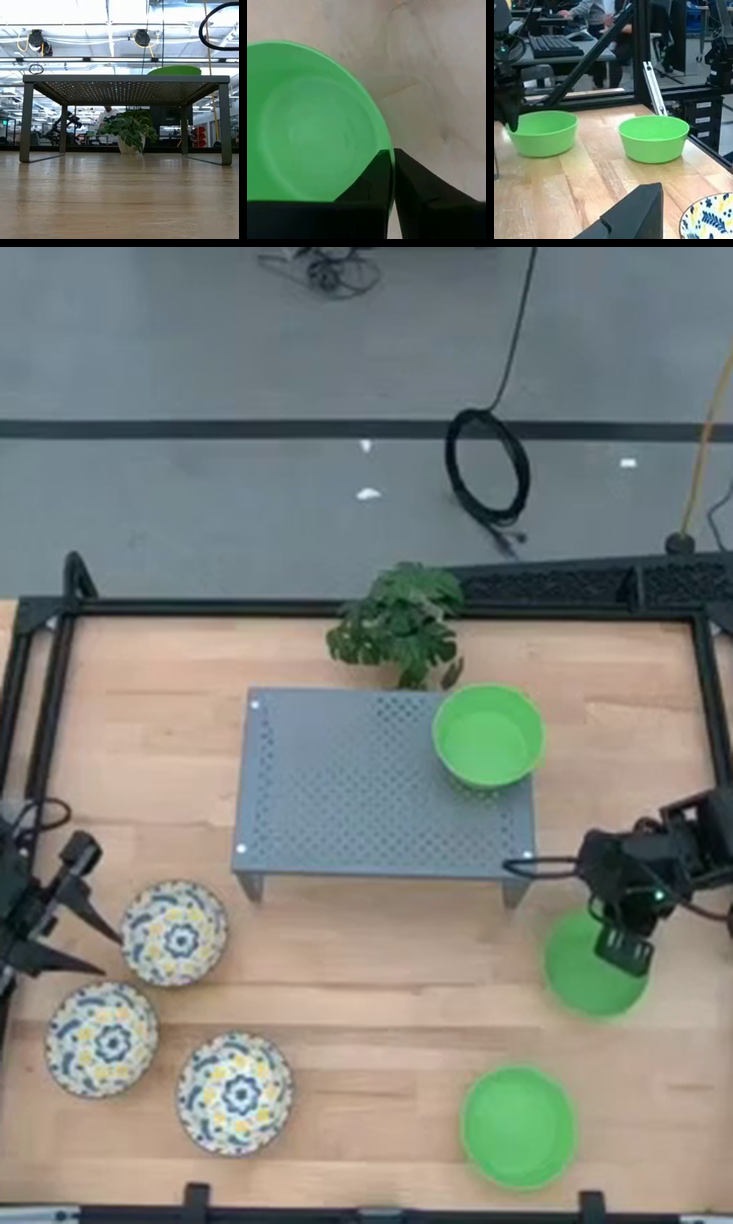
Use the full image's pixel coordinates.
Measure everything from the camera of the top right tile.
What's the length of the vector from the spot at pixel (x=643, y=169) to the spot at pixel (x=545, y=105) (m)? Approx. 0.353 metres
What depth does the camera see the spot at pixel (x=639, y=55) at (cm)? Approx. 79.7 centimetres
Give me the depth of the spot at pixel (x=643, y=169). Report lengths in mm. Approx. 504 millimetres
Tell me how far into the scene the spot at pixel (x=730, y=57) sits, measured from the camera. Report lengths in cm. Approx. 86.3 centimetres
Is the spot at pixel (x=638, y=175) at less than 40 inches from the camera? Yes
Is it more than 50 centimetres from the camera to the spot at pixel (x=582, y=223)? No
